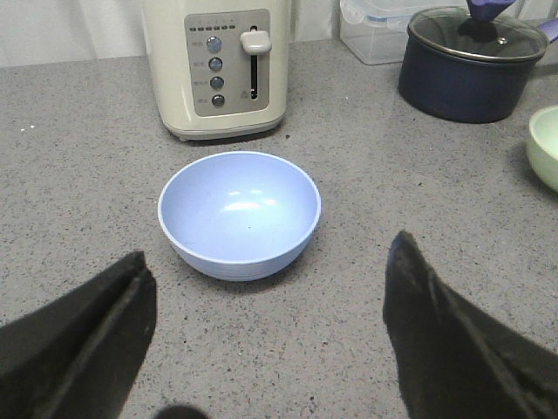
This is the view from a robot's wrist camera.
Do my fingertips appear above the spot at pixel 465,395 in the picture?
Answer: yes
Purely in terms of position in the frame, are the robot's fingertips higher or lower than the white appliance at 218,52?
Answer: lower
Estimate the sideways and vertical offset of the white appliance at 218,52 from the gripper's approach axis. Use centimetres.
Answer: left 5.5 centimetres, then up 5.1 centimetres
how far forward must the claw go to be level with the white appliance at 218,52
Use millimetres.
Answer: 350 millimetres
